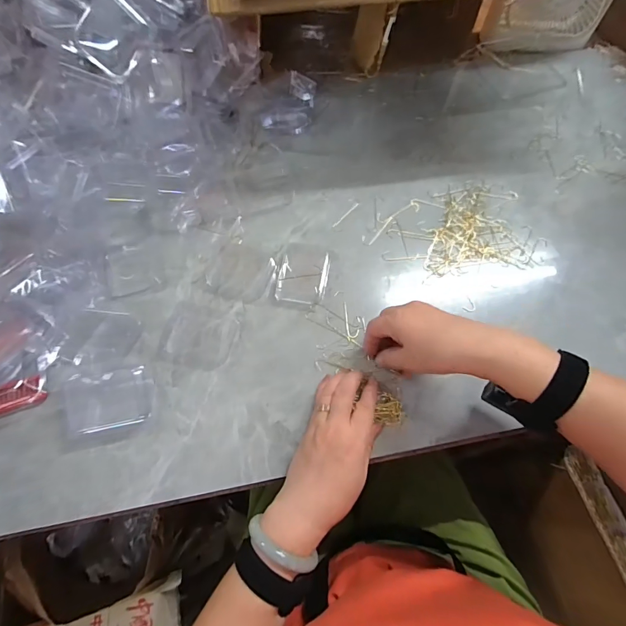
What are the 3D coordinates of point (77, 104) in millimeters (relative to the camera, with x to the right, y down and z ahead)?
(-326, -288, 528)

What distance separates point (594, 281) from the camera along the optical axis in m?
0.491

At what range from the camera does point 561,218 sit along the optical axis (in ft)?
1.744

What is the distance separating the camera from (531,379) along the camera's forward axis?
0.981 feet

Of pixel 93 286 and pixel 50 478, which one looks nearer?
pixel 50 478

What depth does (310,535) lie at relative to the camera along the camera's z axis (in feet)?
1.073

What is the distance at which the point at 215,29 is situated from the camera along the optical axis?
1.730ft

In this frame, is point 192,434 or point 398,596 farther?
point 192,434

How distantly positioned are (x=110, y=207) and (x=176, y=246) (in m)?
0.093

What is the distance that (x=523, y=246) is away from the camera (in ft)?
1.684

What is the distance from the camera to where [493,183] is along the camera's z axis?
55.8 cm

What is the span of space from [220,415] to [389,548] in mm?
265

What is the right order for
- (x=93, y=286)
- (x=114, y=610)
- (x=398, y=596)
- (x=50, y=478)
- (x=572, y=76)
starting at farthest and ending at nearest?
(x=572, y=76) → (x=114, y=610) → (x=93, y=286) → (x=50, y=478) → (x=398, y=596)

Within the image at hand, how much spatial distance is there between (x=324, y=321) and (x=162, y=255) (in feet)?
0.743

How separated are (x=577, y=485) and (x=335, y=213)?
449mm

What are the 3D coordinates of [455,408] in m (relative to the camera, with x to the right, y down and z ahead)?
(0.156, 0.105, 0.420)

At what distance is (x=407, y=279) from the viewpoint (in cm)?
48.3

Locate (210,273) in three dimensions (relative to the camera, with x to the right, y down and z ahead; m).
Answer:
(-0.129, -0.050, 0.483)

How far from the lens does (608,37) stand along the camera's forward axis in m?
0.745

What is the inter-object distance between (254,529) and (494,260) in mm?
424

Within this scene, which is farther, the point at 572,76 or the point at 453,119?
the point at 572,76

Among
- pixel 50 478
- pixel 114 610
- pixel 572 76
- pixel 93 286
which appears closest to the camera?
pixel 50 478

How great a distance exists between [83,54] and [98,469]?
20.42 inches
